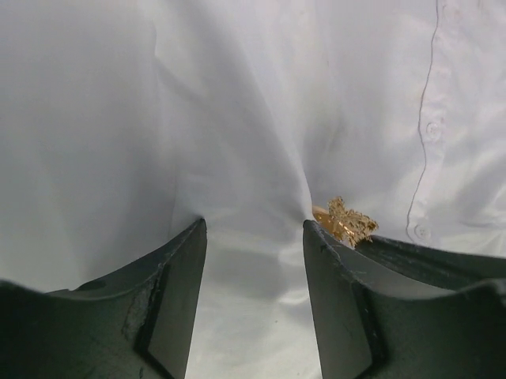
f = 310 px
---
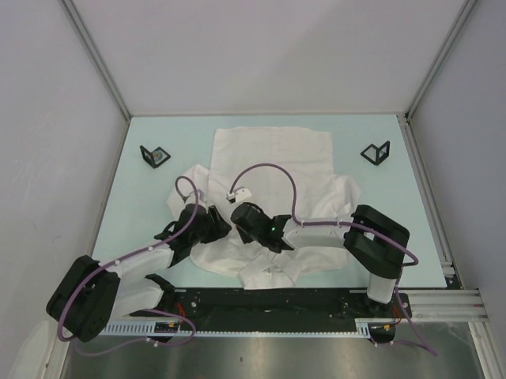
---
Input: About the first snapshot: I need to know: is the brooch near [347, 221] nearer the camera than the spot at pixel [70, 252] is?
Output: No.
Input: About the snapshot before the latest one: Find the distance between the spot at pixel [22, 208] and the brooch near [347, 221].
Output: 13.6 cm.
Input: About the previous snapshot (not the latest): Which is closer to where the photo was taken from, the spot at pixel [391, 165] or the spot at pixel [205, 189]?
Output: The spot at pixel [205, 189].
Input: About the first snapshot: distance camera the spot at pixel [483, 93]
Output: 26.2 cm.
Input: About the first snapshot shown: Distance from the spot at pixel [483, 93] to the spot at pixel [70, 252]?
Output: 32.2 cm.
